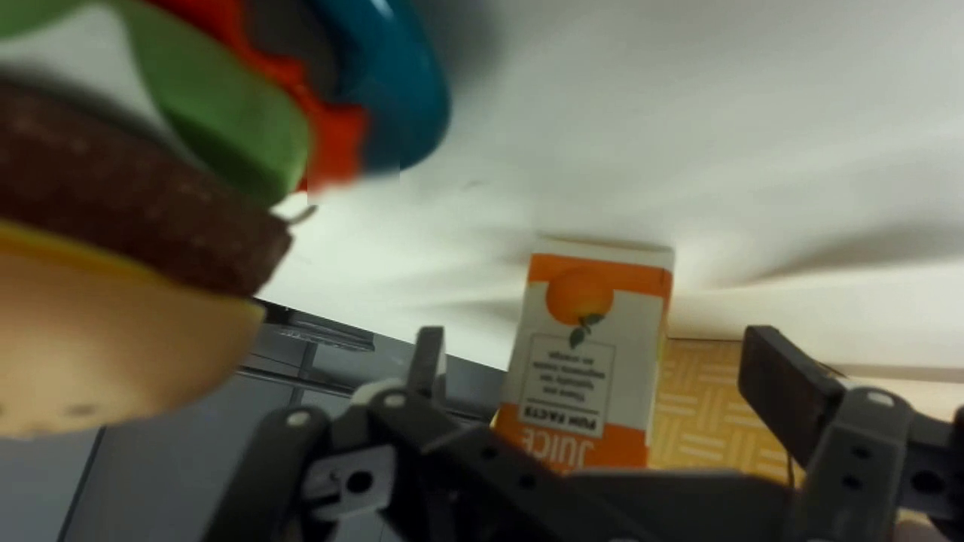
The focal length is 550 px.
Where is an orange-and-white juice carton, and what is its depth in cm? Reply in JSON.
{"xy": [579, 353], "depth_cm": 14.4}
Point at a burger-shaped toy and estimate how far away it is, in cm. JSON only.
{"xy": [144, 173], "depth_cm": 5.8}
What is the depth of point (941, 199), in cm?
9.5
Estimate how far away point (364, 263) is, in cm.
25.3
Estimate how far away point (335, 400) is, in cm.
251.7
